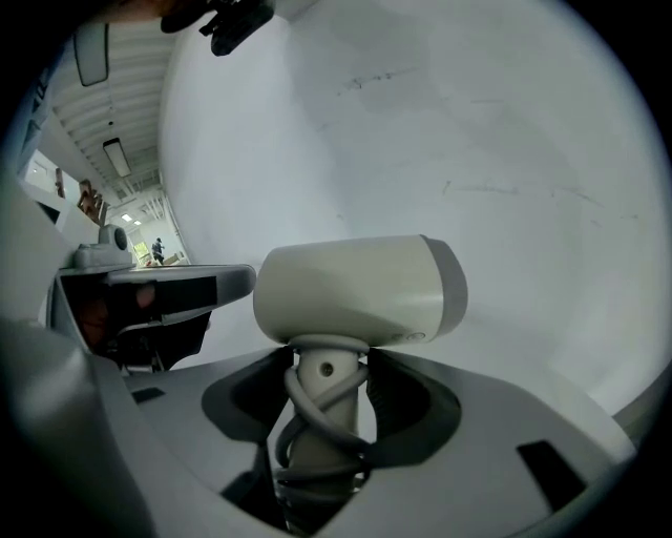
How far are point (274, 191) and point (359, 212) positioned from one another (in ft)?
0.657

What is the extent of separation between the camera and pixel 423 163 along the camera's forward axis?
14.6 centimetres

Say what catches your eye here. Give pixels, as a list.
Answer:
- hair dryer (357,289)

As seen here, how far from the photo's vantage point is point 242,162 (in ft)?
1.038

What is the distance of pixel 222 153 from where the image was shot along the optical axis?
0.348 meters

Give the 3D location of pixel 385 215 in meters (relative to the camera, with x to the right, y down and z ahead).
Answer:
(0.069, -0.072, 0.206)

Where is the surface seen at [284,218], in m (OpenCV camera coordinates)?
(-0.113, -0.110, 0.332)

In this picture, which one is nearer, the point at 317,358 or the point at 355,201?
the point at 317,358

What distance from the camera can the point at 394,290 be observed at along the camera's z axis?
0.066 m

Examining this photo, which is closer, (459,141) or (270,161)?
(459,141)

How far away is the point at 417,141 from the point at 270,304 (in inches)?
8.28

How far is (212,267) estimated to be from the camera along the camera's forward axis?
0.302 feet

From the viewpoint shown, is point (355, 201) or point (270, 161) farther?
point (270, 161)

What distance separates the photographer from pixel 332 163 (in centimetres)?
20.8

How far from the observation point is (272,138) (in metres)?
0.236

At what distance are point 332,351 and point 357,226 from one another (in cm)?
20.1

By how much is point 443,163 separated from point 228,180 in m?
0.531

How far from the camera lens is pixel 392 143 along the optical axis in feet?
0.501
